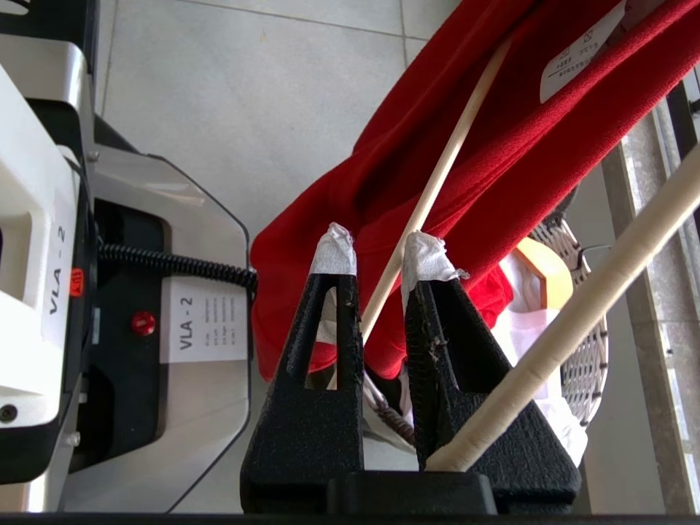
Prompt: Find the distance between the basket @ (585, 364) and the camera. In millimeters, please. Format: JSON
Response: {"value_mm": 601}

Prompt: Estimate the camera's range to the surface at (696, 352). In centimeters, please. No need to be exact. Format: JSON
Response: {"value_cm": 71}

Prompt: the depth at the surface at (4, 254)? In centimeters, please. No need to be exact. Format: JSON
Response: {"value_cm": 30}

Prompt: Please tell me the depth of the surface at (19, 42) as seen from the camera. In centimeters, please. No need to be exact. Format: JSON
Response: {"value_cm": 35}

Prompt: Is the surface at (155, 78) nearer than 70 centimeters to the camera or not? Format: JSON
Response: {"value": false}

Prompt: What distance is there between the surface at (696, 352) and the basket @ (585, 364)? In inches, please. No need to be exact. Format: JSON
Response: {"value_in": 9}

